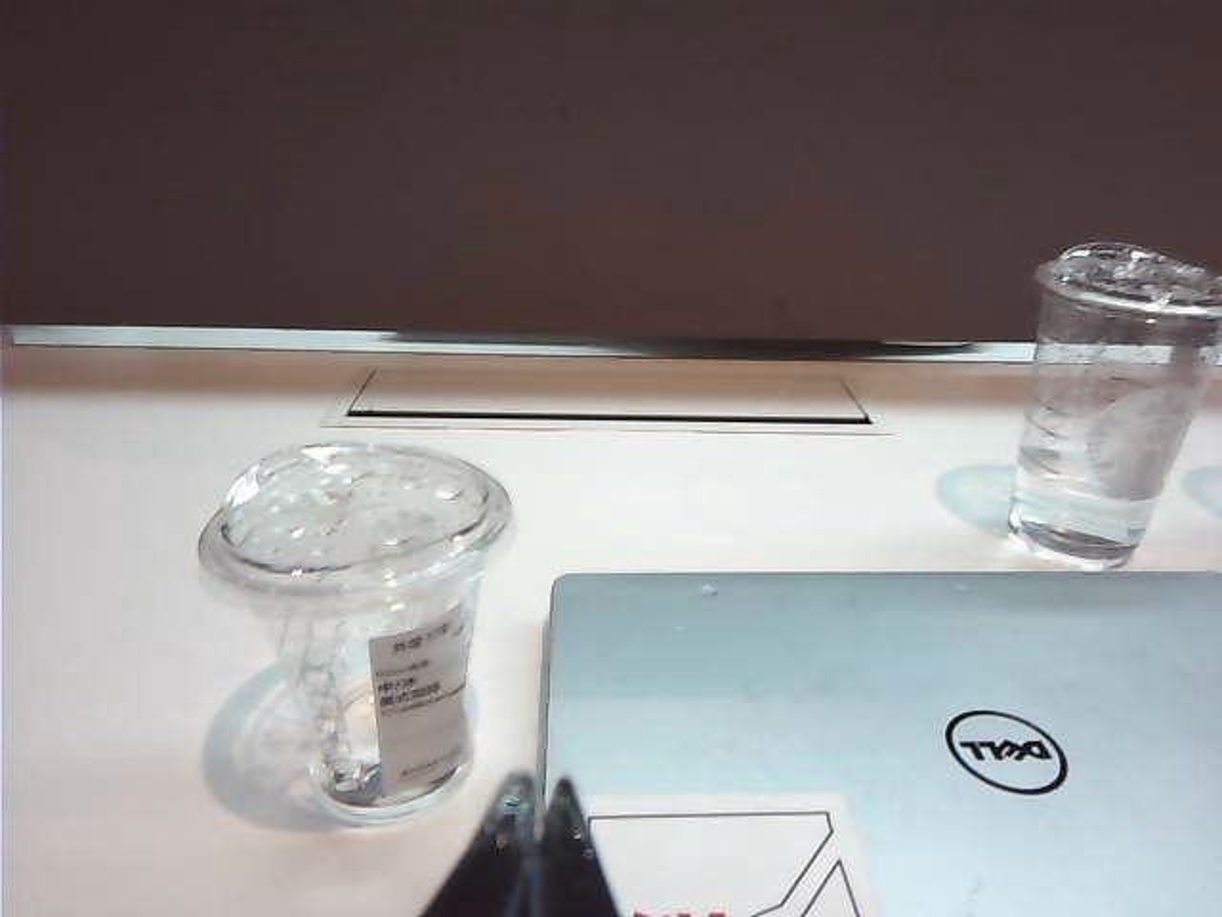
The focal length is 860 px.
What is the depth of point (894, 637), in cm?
36.6
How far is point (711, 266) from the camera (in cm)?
70.3
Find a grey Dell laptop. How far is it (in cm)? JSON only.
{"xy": [1012, 726], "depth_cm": 32.0}
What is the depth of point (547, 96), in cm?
63.7
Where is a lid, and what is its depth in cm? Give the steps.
Position in the image: (333, 516)
Edges: (210, 520), (506, 520)
Apparent size = 506 − 210 = 296 px
Real size ≈ 8.9 cm
Depth = focal length × real size ÷ apparent size = 860 × 8.9 ÷ 296 = 25.9 cm
